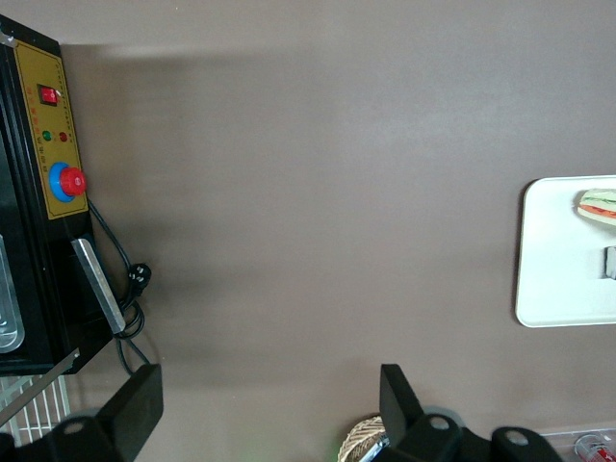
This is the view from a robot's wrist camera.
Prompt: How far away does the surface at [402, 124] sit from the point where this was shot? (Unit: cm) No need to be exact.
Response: 58 centimeters.

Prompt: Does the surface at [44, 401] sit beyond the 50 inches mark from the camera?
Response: Nope.

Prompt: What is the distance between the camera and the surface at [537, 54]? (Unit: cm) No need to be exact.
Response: 56 centimeters.

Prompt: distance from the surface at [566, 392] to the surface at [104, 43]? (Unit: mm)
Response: 971 millimeters.

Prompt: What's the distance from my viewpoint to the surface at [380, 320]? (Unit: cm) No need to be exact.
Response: 64 centimeters.

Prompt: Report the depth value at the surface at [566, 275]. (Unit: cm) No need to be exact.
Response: 63 centimeters.

